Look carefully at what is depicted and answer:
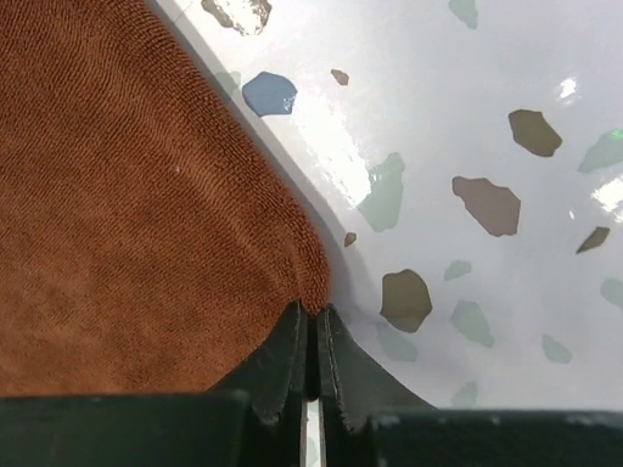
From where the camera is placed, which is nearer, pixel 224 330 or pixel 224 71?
pixel 224 71

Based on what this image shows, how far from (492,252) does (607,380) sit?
51 millimetres

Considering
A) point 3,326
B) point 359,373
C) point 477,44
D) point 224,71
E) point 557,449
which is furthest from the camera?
point 3,326

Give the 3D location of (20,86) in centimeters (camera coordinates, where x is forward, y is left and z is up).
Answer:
(15.3, 9.2, 4.6)

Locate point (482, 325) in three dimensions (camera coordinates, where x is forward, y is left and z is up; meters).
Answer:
(0.138, -0.050, -0.027)

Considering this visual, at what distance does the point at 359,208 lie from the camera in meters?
0.137

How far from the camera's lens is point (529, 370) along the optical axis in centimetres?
13.8

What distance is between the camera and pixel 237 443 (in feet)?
0.107

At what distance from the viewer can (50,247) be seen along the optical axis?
17.5 centimetres

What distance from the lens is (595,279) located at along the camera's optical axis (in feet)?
0.402

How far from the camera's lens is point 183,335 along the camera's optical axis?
0.558 ft

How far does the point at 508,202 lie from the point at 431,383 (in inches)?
2.53

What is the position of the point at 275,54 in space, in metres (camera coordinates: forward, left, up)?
(0.128, 0.009, 0.047)

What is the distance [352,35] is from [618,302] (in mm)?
97

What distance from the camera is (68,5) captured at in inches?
5.36

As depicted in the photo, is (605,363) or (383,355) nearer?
(605,363)

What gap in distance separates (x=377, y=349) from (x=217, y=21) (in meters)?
0.108

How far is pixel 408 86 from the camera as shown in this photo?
0.120 m

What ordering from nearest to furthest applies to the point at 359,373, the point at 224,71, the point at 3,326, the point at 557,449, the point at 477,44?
the point at 557,449 < the point at 359,373 < the point at 477,44 < the point at 224,71 < the point at 3,326

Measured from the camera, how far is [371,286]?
145 millimetres

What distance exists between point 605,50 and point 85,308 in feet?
0.596

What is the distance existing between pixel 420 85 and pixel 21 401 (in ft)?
0.359

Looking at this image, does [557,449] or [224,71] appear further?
[224,71]
